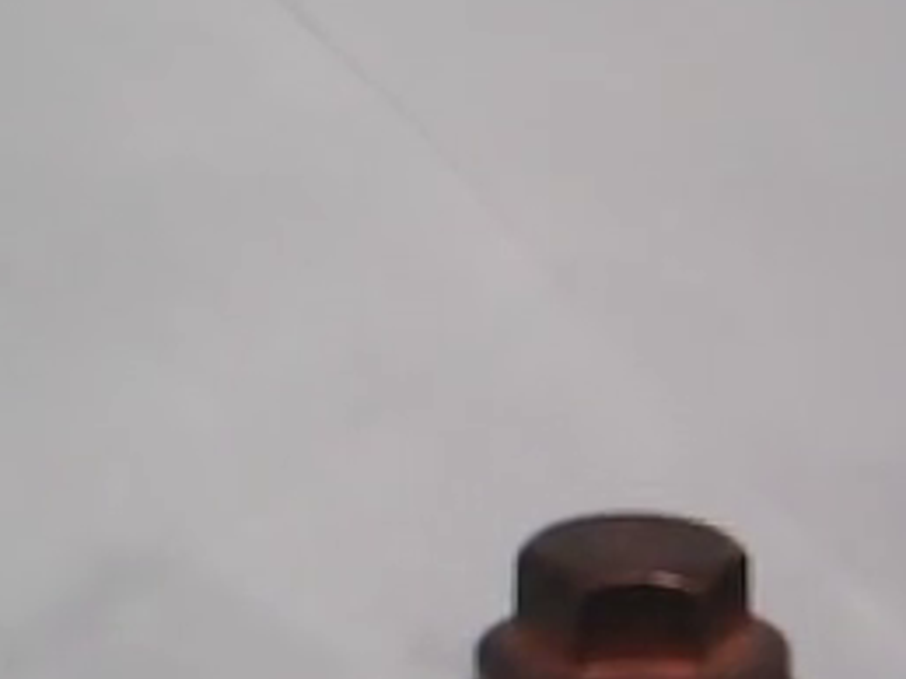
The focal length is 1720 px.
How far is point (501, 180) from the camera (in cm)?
70.5
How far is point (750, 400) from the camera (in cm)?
69.3
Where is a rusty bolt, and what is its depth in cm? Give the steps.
Position in the image: (631, 624)
Edges: (512, 617), (753, 617)
Apparent size = 753 - 512 = 241 px
Real size ≈ 1.6 cm
Distance from the camera = focal length * real size / apparent size = 1720 * 1.6 / 241 = 11.4 cm
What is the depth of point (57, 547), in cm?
47.8
